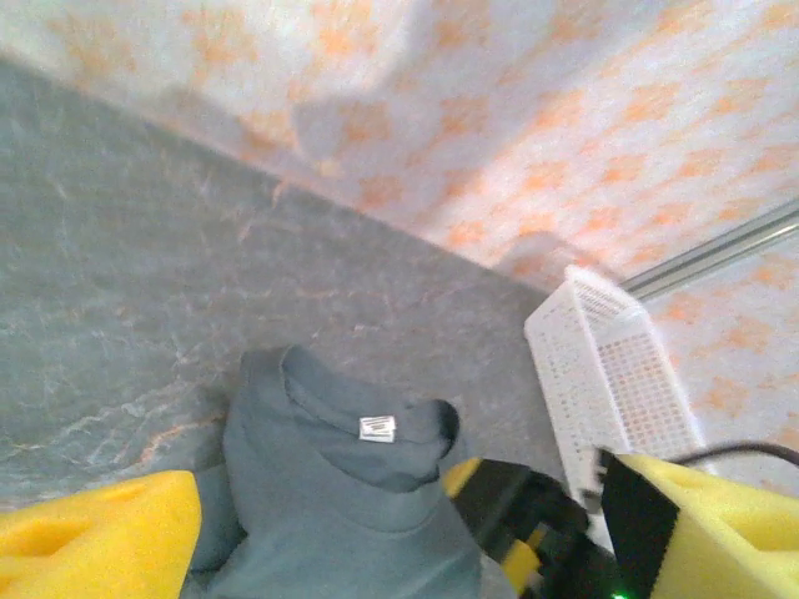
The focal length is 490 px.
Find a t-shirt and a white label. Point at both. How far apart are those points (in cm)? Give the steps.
T-shirt: pixel (337, 501), depth: about 32.0 cm
White label: pixel (376, 427), depth: about 36.2 cm
Offset across the image: about 4.4 cm
Depth offset = 36.2 - 32.0 = 4.2 cm
Distance = sqrt(offset across the image^2 + depth offset^2) = sqrt(4.4^2 + 4.2^2) = 6.1 cm
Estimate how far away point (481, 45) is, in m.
0.408
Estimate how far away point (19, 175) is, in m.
0.325
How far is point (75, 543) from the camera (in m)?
0.065
